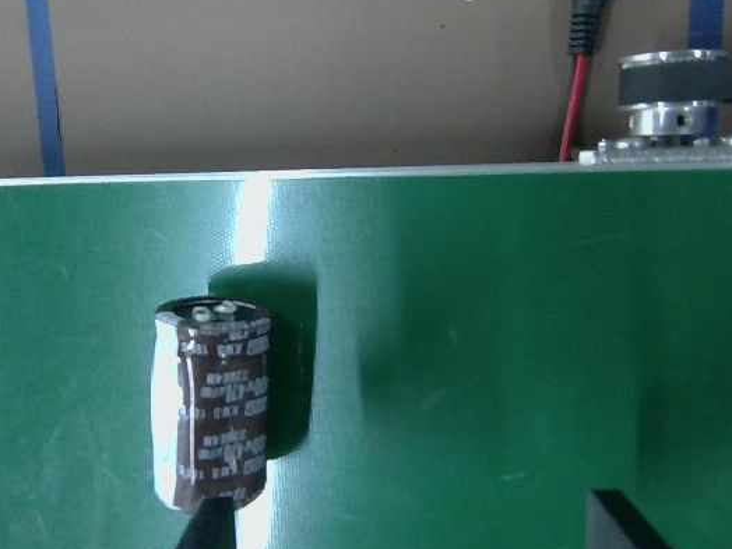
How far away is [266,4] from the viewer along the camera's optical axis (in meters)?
0.231

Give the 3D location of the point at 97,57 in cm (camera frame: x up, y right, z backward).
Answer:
(8.5, -10.5, -25.1)

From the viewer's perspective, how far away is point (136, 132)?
252 mm

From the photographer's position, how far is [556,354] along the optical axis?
0.538 ft

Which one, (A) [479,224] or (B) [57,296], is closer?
(A) [479,224]

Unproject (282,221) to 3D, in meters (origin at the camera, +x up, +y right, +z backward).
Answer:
(0.014, -0.023, -0.175)

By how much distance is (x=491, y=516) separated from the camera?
17.6 centimetres

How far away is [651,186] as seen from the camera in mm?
150

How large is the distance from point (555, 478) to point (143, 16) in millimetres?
215

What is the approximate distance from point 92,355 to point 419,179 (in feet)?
0.376

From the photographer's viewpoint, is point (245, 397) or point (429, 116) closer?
point (245, 397)

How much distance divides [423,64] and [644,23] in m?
0.071

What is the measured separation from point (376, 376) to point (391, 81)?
10.7 cm

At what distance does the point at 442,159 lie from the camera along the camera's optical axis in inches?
8.92

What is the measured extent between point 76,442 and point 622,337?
0.166 m

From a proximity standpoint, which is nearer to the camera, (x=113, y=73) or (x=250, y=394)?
(x=250, y=394)

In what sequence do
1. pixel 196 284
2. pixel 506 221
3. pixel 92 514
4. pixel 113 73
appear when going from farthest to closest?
pixel 113 73, pixel 92 514, pixel 196 284, pixel 506 221

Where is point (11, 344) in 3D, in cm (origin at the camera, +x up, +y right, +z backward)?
(-2.2, -11.3, -20.5)

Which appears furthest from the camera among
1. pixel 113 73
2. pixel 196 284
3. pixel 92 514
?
pixel 113 73

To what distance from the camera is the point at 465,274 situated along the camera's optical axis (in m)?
0.166

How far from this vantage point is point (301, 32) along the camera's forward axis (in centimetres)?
23.0

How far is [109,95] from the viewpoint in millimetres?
253

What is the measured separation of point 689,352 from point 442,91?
0.385 ft
